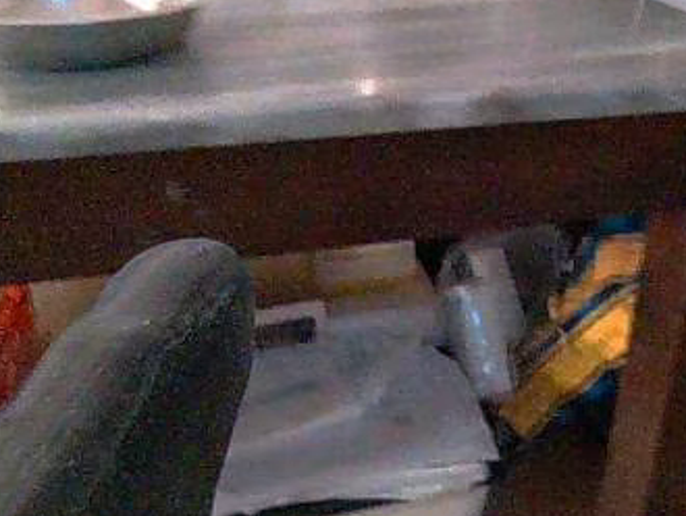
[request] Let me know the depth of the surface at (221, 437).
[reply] 3.7 inches
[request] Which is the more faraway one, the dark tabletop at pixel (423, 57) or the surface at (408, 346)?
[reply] The surface at (408, 346)
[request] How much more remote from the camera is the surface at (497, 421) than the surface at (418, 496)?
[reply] 8.3 inches
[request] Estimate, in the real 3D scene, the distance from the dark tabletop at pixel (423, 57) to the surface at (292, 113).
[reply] 4.7 inches
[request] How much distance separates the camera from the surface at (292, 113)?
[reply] 15.9 inches
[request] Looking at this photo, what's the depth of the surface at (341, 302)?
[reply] 41.2 inches
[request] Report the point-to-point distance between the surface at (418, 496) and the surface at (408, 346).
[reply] 7.3 inches
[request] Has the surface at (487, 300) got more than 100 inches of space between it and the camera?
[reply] No
